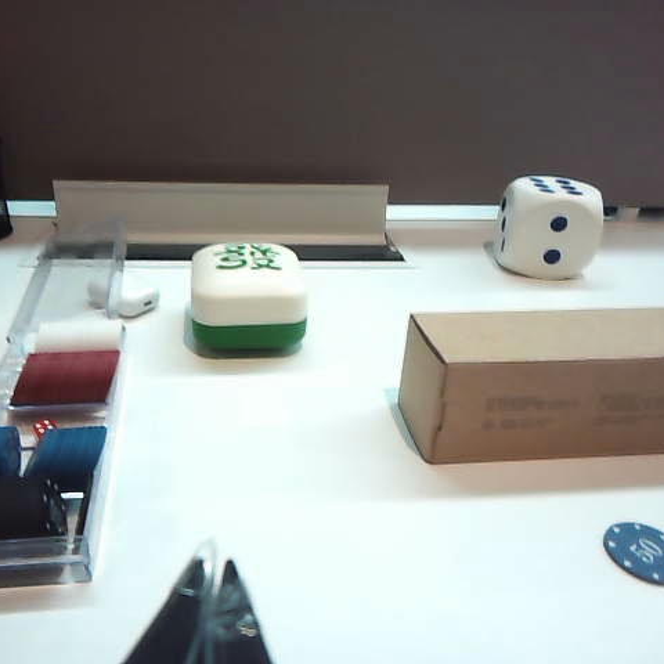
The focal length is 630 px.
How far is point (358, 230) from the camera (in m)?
0.713
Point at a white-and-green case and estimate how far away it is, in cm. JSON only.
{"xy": [248, 296], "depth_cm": 44.2}
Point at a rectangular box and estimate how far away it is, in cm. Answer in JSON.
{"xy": [563, 382], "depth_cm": 35.0}
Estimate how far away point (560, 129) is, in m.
0.717
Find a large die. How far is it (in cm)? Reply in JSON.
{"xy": [549, 224], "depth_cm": 59.0}
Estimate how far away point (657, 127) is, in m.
0.723
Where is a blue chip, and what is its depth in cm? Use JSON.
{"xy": [646, 554], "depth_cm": 30.9}
